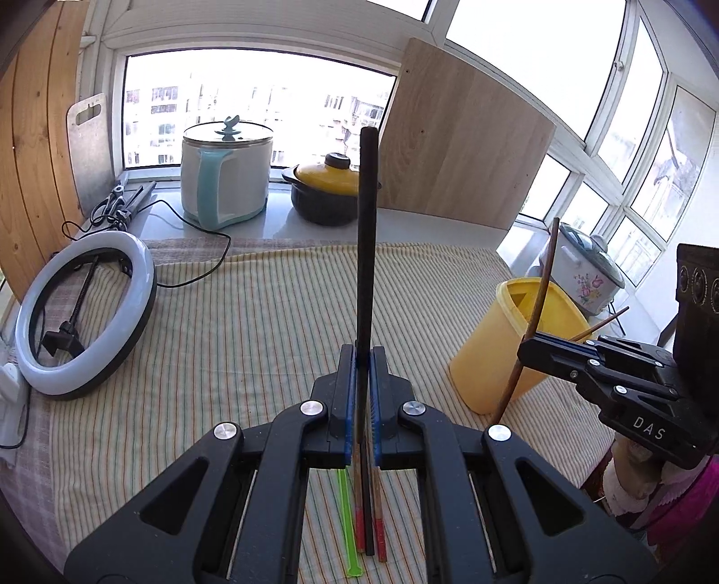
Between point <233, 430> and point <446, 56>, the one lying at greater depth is point <446, 56>.
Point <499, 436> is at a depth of 6.3 cm.
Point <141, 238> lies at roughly 34.5 cm from the camera.
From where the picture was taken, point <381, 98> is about 54.8 cm away.
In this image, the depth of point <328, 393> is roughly 8.8 cm.
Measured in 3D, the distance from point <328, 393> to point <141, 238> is 44.5 cm.
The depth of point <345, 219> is 52.0 cm.
